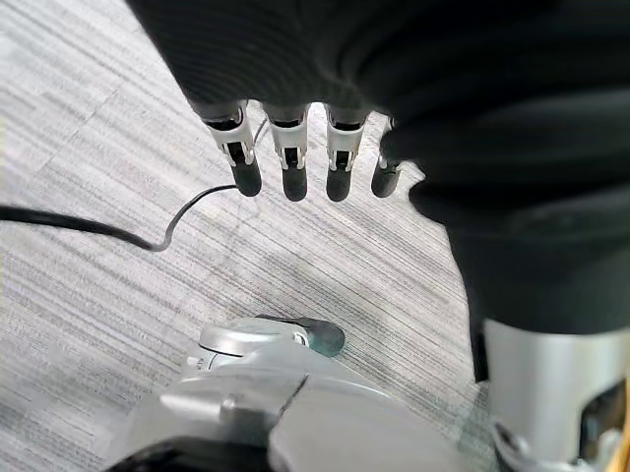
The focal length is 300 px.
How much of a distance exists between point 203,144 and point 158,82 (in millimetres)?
147

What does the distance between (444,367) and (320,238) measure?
14.60 inches

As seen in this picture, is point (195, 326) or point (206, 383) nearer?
point (206, 383)

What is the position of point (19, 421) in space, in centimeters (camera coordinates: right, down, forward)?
(-45.8, 26.7, 43.6)

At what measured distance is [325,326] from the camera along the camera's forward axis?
560 millimetres

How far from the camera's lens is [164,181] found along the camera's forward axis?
1.798 feet

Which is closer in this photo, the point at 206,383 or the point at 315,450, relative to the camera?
the point at 315,450

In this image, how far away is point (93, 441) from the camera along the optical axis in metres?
0.456

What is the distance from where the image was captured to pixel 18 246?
0.474 m

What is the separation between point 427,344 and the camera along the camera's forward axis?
2.021 ft

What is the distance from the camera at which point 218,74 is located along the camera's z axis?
0.068m

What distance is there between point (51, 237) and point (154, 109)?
28.6 cm

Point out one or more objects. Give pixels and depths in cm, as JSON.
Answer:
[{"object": "grey striped carpet floor", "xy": [90, 295], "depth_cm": 48.8}]

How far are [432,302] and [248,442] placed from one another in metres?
0.583

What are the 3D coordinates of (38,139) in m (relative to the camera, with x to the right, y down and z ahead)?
(-0.489, -0.181, 0.507)

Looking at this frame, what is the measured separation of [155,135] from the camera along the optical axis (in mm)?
557

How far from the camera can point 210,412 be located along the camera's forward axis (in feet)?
0.491

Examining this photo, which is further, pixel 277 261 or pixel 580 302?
pixel 277 261
